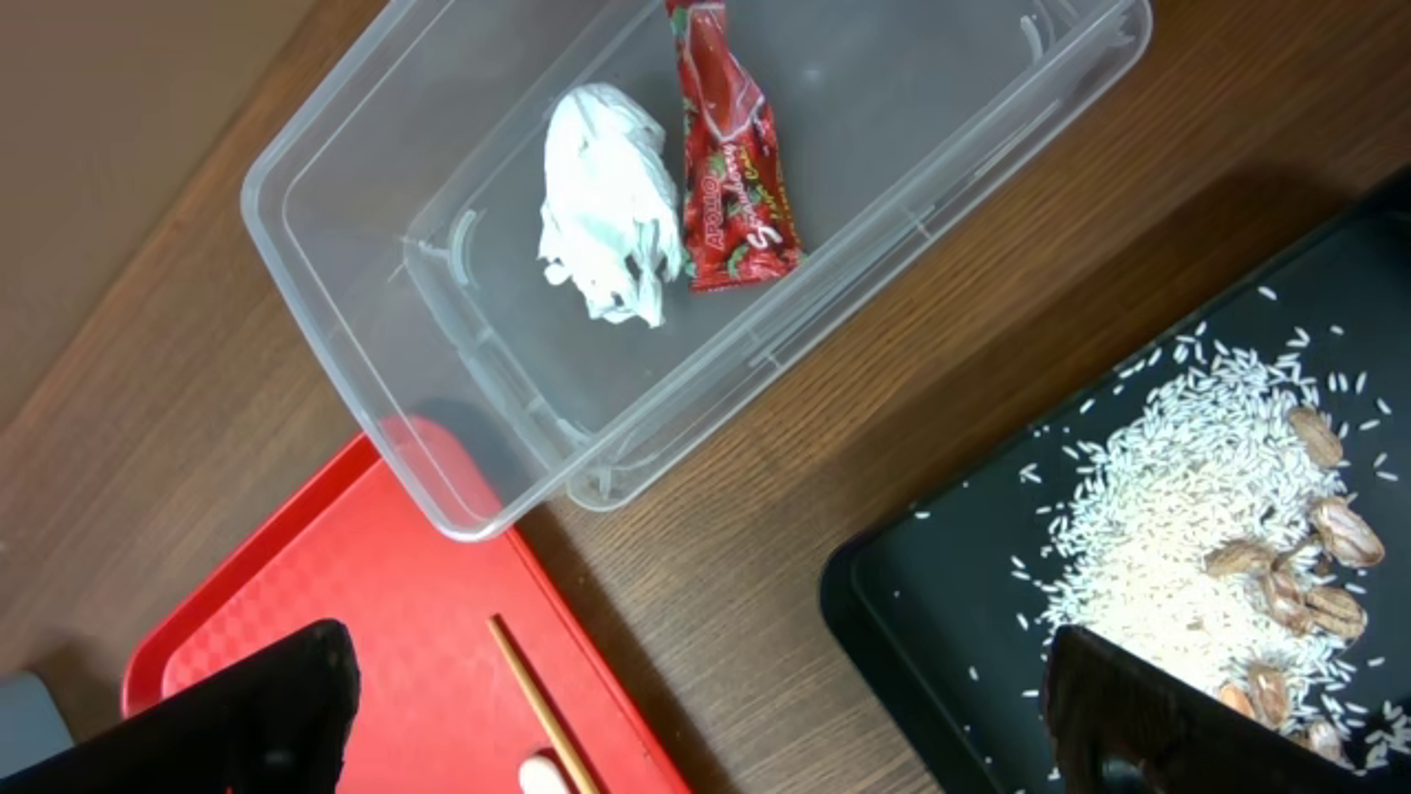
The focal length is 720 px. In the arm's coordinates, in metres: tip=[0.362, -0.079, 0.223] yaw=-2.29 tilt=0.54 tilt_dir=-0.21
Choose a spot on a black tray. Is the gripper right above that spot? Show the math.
Black tray: at (922, 594)
Spot straight below the gripper: (847, 490)
Offset right in the image ~ 0.031 m
Offset up in the image ~ -0.043 m
Image right, in the arm's axes = (cos(yaw), sin(yaw)) = (cos(-2.29), sin(-2.29)) = (-0.659, -0.752)
Image up, in the arm's axes = (-sin(yaw), cos(yaw)) = (0.752, -0.659)
Move = offset right * image right + offset up * image up = 0.031 * (-0.659, -0.752) + (-0.043) * (0.752, -0.659) = (-0.053, 0.005) m
Goal = tip + move = (0.362, -0.079) + (-0.053, 0.005) = (0.309, -0.074) m
Length of the move = sqrt((-0.053)**2 + 0.005**2) = 0.053 m
Lined up (within 0.02 m)? 0.053 >= 0.02, so no
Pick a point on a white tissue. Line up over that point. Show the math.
White tissue: at (609, 206)
Spot straight below the gripper: (847, 490)
Offset right in the image ~ -0.101 m
Offset up in the image ~ 0.126 m
Image right, in the arm's axes = (cos(yaw), sin(yaw)) = (cos(-2.29), sin(-2.29)) = (-0.659, -0.752)
Image up, in the arm's axes = (-sin(yaw), cos(yaw)) = (0.752, -0.659)
Move = offset right * image right + offset up * image up = -0.101 * (-0.659, -0.752) + 0.126 * (0.752, -0.659) = (0.161, -0.007) m
Goal = tip + move = (0.362, -0.079) + (0.161, -0.007) = (0.523, -0.086) m
Length of the move = sqrt(0.161**2 + (-0.007)**2) = 0.161 m
Lined up to begin with (within 0.02 m)? 0.161 >= 0.02, so no
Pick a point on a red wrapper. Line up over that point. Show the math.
Red wrapper: at (741, 239)
Spot straight below the gripper: (847, 490)
Offset right in the image ~ -0.043 m
Offset up in the image ~ 0.110 m
Image right, in the arm's axes = (cos(yaw), sin(yaw)) = (cos(-2.29), sin(-2.29)) = (-0.659, -0.752)
Image up, in the arm's axes = (-sin(yaw), cos(yaw)) = (0.752, -0.659)
Move = offset right * image right + offset up * image up = -0.043 * (-0.659, -0.752) + 0.110 * (0.752, -0.659) = (0.111, -0.040) m
Goal = tip + move = (0.362, -0.079) + (0.111, -0.040) = (0.473, -0.119) m
Length of the move = sqrt(0.111**2 + (-0.040)**2) = 0.118 m
Lined up to begin with (within 0.02 m)? 0.118 >= 0.02, so no
